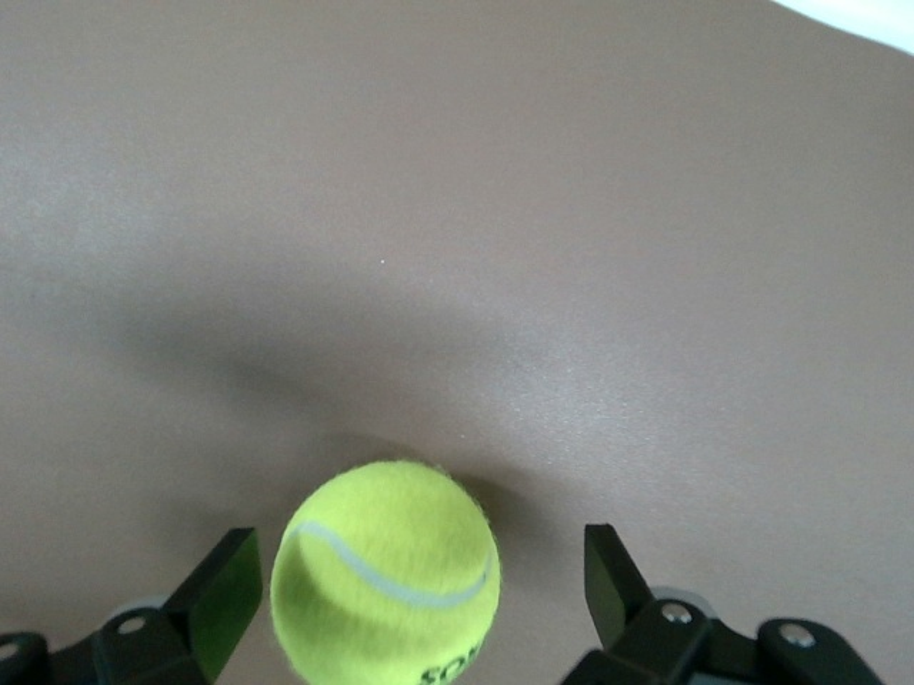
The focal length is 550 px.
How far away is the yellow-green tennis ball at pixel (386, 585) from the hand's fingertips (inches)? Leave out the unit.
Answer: 0.9
